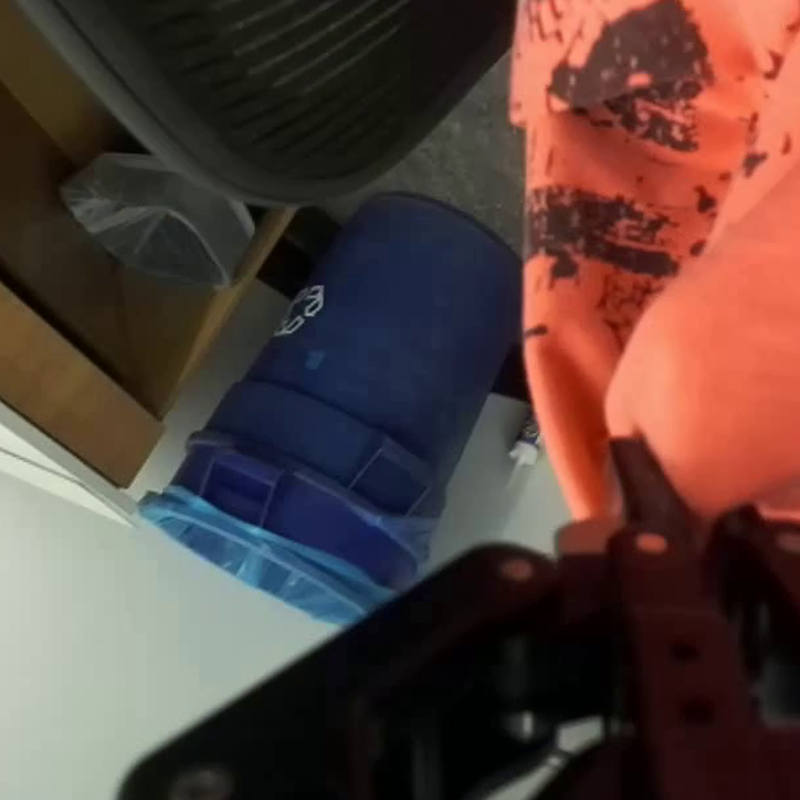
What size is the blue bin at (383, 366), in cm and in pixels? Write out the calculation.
Physical size ≈ 100.1 cm
Opposite edges: (247, 584), (499, 239)
Apparent size = √((499 - 247)² + (584 - 239)²) = 427 px
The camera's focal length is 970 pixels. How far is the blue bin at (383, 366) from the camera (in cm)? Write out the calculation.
Depth = focal length × physical size / apparent size = 970 × 100.1 / 427 = 227.4 cm
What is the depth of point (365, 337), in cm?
214.1
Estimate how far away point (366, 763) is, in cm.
9.2
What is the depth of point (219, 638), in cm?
230.4
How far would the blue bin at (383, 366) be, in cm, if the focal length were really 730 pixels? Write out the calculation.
Depth = focal length × physical size / apparent size = 730 × 100.1 / 427 = 171.1 cm
